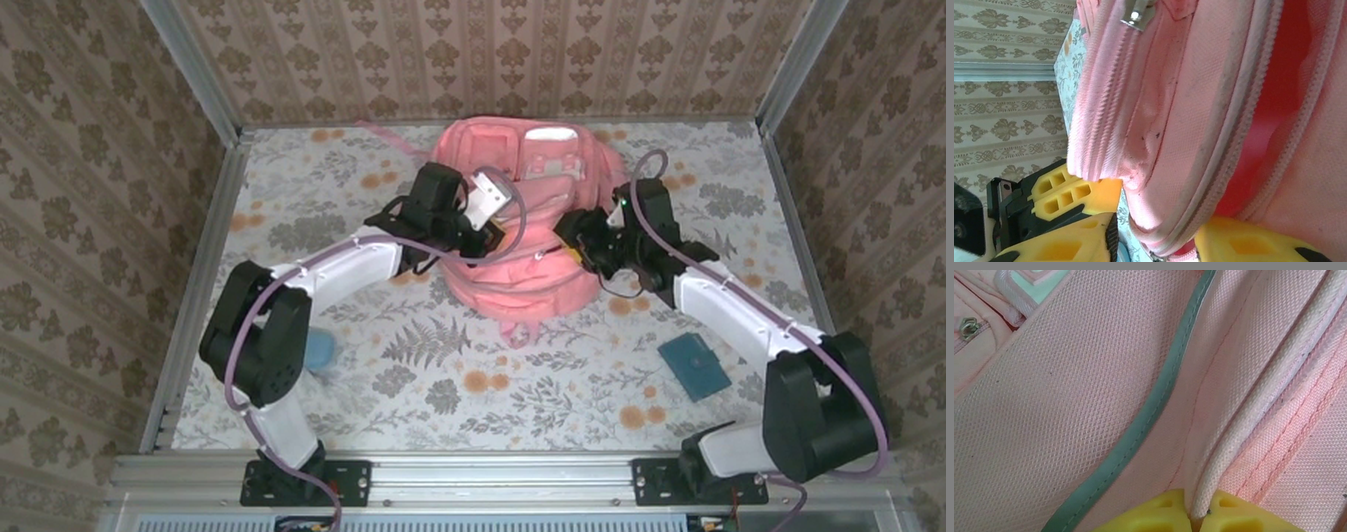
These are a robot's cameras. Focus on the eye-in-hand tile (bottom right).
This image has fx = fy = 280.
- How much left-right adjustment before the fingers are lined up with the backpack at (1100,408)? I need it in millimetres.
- For the backpack at (1100,408): 38 millimetres left.
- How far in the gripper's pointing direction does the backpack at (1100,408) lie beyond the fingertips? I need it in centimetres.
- 3.2 centimetres from the fingertips.
